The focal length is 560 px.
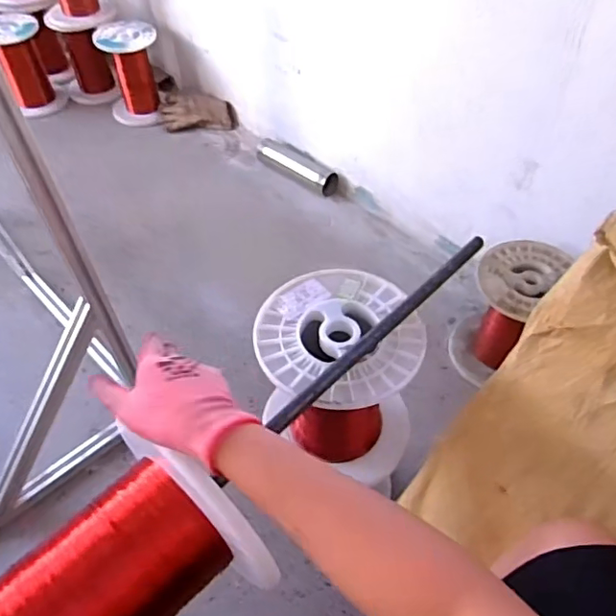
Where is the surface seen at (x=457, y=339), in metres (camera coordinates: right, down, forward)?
(0.313, 0.072, 1.158)

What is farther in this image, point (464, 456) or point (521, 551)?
point (464, 456)

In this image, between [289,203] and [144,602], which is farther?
[289,203]

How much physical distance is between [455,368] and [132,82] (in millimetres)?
1220

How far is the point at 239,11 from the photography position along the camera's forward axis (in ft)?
4.733

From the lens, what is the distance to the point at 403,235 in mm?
1389

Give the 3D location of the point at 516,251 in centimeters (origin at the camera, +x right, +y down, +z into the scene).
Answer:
(39.0, -9.7, 105.1)

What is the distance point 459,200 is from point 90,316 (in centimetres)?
79.8

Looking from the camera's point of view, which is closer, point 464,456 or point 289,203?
point 464,456

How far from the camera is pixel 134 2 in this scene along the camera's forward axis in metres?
1.787

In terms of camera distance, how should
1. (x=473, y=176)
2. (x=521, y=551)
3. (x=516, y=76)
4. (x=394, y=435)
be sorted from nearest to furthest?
(x=521, y=551) → (x=394, y=435) → (x=516, y=76) → (x=473, y=176)

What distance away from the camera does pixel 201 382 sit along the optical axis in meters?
0.430

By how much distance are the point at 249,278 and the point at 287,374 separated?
25.51 inches

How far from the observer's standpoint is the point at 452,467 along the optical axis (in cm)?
68.1

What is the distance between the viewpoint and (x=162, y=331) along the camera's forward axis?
116.0 cm

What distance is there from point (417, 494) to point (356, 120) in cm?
95.1

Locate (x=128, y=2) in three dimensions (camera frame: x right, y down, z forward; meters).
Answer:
(-0.536, -0.901, 1.805)

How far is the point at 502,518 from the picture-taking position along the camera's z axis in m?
0.638

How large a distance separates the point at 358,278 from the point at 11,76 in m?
1.466

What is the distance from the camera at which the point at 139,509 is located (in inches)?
18.00

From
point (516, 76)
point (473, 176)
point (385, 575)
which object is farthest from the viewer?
point (473, 176)

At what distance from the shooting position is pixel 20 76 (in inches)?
67.16

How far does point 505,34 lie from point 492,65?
5.9 cm
